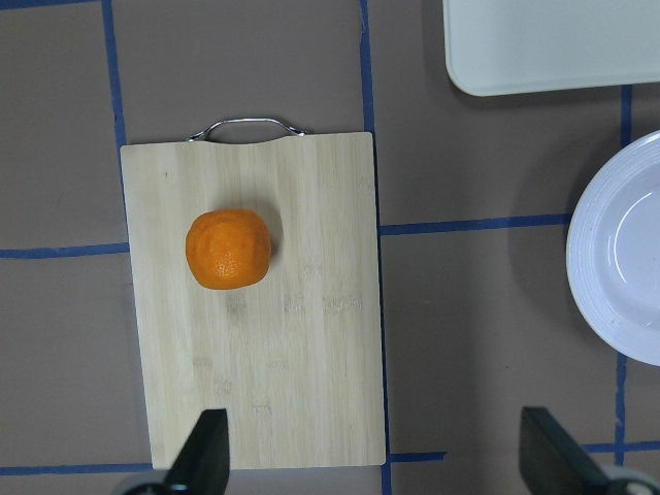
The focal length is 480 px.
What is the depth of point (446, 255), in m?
0.469
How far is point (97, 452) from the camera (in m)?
0.506
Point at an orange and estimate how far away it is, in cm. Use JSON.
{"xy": [229, 249], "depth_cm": 39.3}
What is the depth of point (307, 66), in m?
0.450
